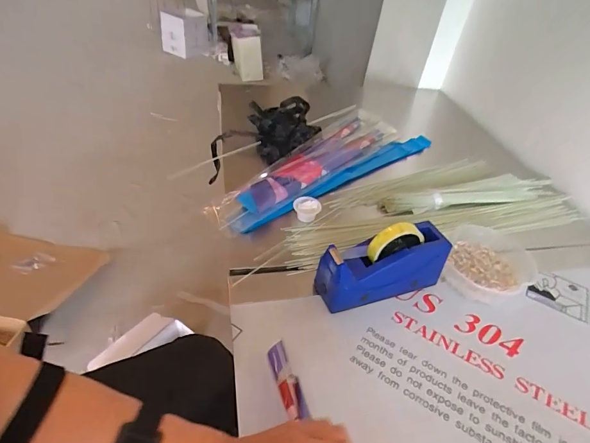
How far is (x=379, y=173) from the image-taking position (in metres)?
0.895

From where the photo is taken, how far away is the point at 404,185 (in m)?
0.854

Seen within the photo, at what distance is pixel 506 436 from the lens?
45.9cm

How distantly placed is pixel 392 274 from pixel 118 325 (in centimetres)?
81.3

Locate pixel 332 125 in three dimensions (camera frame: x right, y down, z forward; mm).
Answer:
(101, -258, 995)

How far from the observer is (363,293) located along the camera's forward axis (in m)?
0.569

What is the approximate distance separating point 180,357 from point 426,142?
2.636 ft

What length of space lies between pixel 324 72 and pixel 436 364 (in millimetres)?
2070

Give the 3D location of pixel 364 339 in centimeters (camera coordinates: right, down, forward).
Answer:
(10.2, 17.4, 54.4)

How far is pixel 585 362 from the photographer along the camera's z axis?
0.545 metres

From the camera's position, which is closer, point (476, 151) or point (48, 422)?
point (48, 422)

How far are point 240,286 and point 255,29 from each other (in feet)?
6.771

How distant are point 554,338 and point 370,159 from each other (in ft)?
1.693

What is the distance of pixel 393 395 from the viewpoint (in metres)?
0.487

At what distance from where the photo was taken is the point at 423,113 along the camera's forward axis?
1.311 metres

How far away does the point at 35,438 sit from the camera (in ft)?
0.916

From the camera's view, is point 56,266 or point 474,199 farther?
point 56,266

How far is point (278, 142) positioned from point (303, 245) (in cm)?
36.2

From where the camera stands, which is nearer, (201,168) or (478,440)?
(478,440)

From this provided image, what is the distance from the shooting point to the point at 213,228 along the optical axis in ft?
4.183

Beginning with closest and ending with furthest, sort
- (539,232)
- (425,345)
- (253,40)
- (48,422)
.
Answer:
(48,422)
(425,345)
(539,232)
(253,40)

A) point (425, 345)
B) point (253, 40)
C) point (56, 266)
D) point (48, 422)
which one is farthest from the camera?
point (253, 40)

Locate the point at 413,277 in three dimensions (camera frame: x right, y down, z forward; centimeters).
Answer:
(19.0, 8.9, 59.1)
